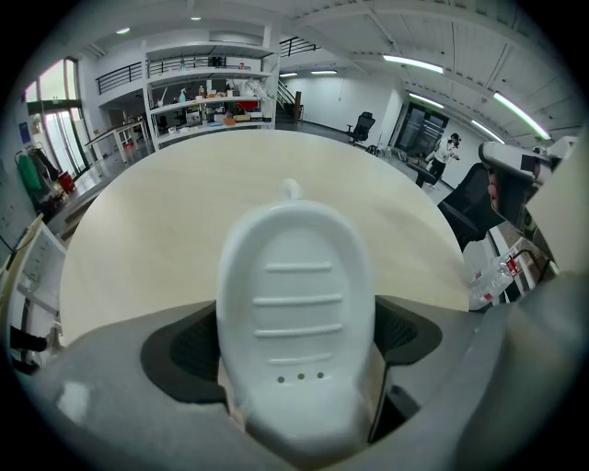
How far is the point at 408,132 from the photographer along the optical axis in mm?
4167

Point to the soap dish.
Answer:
[296, 294]

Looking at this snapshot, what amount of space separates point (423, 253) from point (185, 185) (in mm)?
439

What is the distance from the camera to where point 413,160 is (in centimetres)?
421.4

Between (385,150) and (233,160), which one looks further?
(385,150)

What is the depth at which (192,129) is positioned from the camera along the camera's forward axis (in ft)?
4.69

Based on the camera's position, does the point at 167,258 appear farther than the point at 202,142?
No

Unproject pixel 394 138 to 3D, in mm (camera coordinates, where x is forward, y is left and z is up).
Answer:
(4511, -4258, 3999)

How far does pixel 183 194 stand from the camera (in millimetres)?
206

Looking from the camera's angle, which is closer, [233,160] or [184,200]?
[184,200]

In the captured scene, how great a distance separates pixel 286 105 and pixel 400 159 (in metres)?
4.98

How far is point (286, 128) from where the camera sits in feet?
13.30

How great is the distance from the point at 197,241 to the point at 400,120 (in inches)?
295.79

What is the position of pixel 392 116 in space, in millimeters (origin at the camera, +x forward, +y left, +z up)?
(3331, -3353, 3968)

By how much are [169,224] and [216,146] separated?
38.7 cm

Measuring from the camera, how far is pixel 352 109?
11.798 ft

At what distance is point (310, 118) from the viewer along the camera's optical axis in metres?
4.76

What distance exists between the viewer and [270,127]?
7.127 ft
